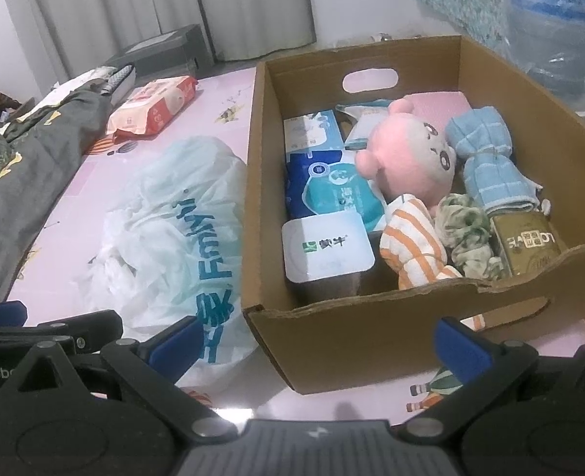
Work out how far the spot at (490,38) is from the camera's viewpoint. Tell me briefly.
It's about 1053 millimetres away.

Taking depth into account, what's the distance between the spot at (490,38) and the spot at (218,152)? Tell me briefly.
Roughly 1272 millimetres in a straight line.

If I'm looking through this camera, how far away is the spot at (124,12)? Tell me briefly.
The camera is 2025 millimetres from the spot at (124,12).

The spot at (353,184) and the spot at (124,12): distance? Tell me briefly.
That's roughly 2628 millimetres.

Camera-to-spot at (247,43) range? Tell me briefly.
About 2236 millimetres.

Given 160 millimetres, is the spot at (239,414) nearer the camera than that?
No

Compute the norm of the vector from the spot at (239,414) to the spot at (247,43). Tell me briefly.
Straight line: 2484 millimetres.

I want to know how far the spot at (353,184) is from the camera. Tell me briefly.
It's about 337 millimetres away.

